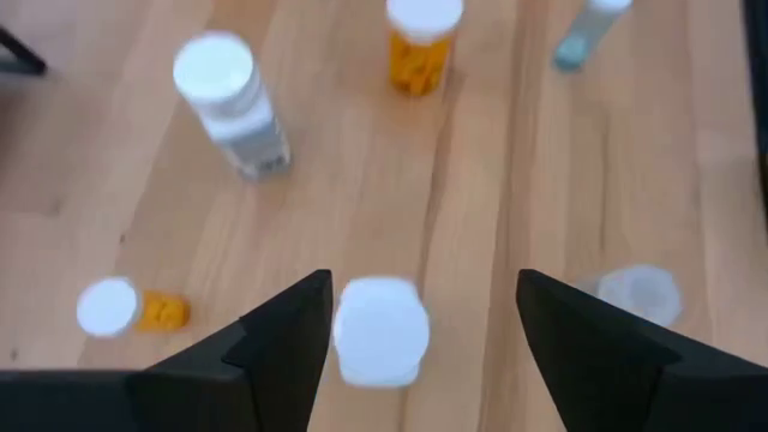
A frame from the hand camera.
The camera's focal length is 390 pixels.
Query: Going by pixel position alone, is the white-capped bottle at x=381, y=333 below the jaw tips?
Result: yes
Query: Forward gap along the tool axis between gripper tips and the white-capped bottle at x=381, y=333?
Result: 3.5 centimeters
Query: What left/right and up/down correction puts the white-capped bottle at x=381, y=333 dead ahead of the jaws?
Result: left: 1.3 centimeters; down: 4.0 centimeters
